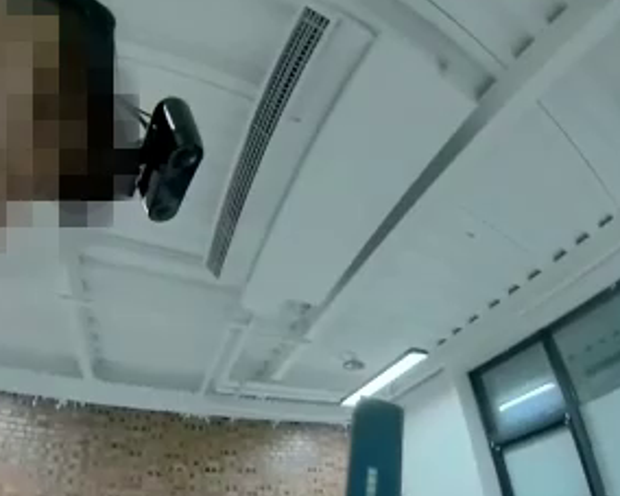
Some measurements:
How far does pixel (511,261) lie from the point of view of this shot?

2.494 m.

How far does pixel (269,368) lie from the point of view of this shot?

3.350 m.

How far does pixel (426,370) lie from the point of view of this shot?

3.398 m.

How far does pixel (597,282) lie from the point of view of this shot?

2.283 m.

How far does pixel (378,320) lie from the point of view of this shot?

2.941 m.

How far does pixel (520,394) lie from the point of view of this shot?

2.621 m.

